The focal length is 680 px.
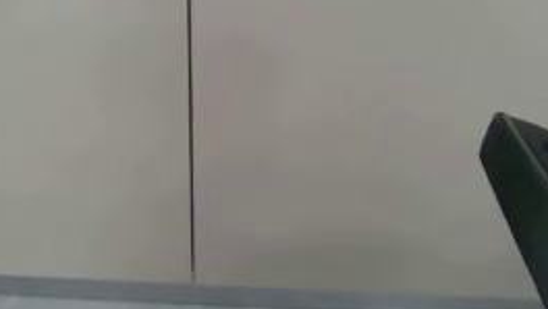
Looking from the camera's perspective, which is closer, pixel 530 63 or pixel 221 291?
pixel 530 63

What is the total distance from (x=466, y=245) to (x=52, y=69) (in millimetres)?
432

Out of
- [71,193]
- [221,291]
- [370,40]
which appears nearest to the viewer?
[370,40]

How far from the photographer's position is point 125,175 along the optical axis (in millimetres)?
623

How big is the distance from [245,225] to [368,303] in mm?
247

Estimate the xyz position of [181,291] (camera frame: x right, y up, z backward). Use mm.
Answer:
(-115, -167, -818)

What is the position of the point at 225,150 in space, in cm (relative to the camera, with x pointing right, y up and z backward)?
(-4.6, 0.4, -60.6)

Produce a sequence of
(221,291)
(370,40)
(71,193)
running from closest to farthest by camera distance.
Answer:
(370,40), (71,193), (221,291)

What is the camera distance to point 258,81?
21.96 inches

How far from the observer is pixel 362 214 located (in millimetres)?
667

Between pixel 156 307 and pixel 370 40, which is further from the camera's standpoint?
pixel 156 307

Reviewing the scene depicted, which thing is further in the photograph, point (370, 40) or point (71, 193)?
point (71, 193)

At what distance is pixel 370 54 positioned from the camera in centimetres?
54.4

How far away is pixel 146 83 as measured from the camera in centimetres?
55.5

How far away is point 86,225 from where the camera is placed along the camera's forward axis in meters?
0.665

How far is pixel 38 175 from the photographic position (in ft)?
2.028

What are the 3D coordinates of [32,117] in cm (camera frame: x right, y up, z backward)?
(-21.1, 3.3, -57.1)

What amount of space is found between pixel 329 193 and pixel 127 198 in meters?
0.191

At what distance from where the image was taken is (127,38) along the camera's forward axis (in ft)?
1.721

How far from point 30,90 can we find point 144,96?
0.316ft

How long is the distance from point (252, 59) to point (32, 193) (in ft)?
0.850

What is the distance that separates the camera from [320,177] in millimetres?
631

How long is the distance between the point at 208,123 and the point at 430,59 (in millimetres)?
186
